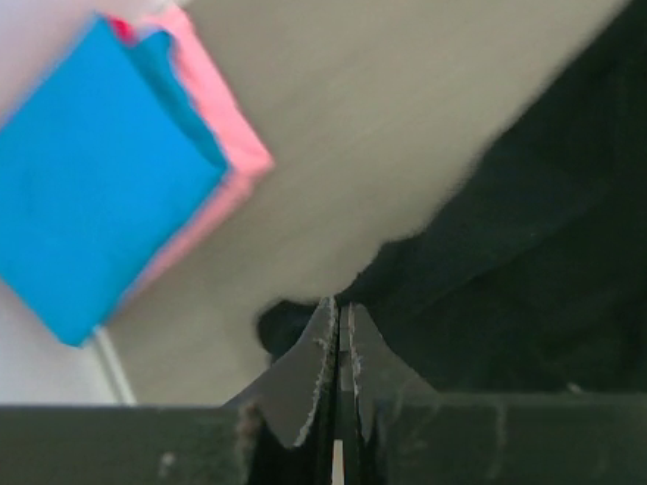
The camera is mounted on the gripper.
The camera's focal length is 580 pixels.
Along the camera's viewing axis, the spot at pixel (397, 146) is 49.5 centimetres out.
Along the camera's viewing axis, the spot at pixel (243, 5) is 56.5 centimetres out.
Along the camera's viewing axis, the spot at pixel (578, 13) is 45.7 centimetres out.
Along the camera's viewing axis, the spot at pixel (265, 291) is 51.8 centimetres out.
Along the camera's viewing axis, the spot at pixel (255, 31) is 55.7 centimetres out.
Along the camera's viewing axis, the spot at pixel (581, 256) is 42.8 centimetres out.
